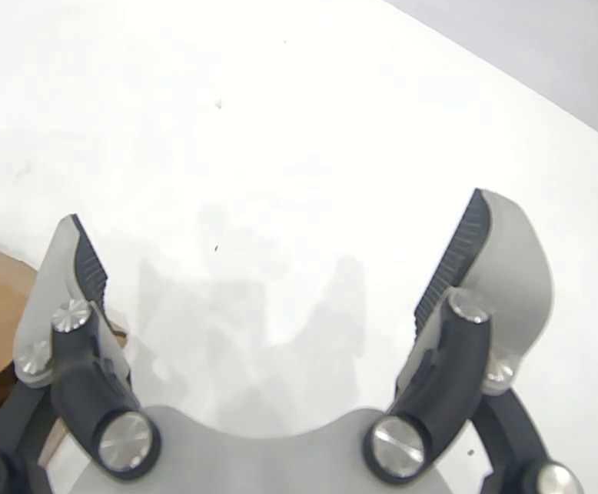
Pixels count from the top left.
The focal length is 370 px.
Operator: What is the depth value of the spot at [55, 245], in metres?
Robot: 0.094 metres
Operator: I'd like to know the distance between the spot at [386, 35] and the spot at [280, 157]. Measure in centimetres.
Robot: 15.3 centimetres
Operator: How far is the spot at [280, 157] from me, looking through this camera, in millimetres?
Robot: 244 millimetres
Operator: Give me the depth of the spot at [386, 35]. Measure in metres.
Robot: 0.295 metres
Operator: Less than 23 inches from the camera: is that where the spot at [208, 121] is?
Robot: yes
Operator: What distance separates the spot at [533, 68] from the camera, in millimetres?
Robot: 1252 millimetres
